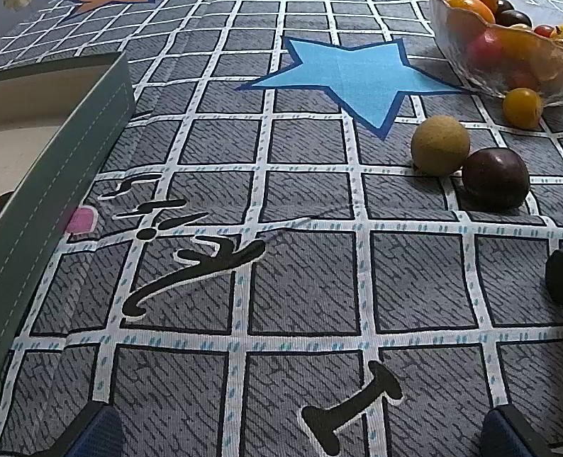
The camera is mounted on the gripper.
the depth at point [339, 377]? 118 millimeters
the depth at point [59, 349]? 124 millimeters
the depth at point [341, 230]? 156 millimeters
the depth at point [238, 361]? 122 millimeters
the depth at point [392, 361]? 120 millimeters
